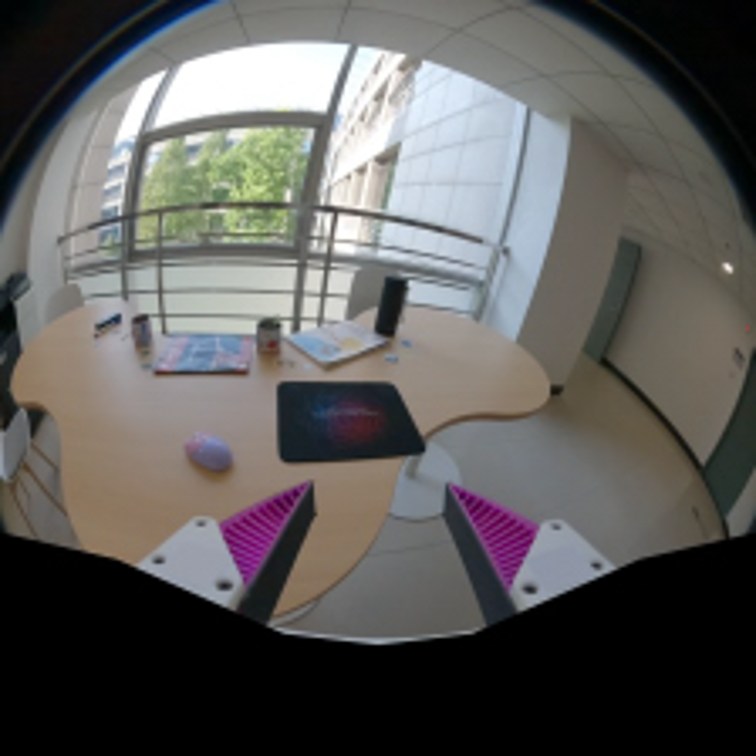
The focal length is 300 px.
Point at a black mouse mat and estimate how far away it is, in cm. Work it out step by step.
Pixel: (349, 420)
Endpoints: (278, 421), (413, 421)
Apparent size = 413 - 278 = 135 px
Physical size ≈ 29.5 cm
Depth = focal length · physical size / apparent size = 300 · 29.5 / 135 = 65.6 cm
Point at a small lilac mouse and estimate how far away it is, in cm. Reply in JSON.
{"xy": [210, 450], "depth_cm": 43.5}
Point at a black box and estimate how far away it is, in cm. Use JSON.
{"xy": [389, 308], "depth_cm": 98.9}
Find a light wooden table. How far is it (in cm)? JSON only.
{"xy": [136, 433], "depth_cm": 43.9}
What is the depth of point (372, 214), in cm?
180.7
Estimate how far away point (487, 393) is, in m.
0.843
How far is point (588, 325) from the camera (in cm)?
220.3
